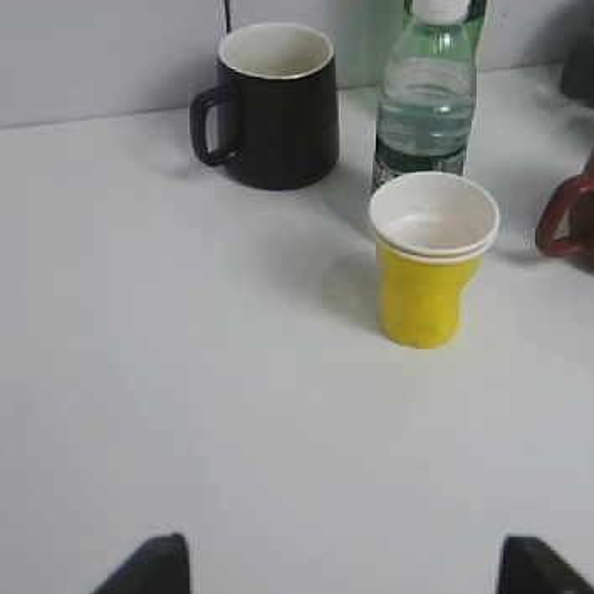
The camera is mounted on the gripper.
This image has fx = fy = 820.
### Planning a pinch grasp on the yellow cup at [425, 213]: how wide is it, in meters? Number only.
0.055

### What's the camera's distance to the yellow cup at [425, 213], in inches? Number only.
19.1

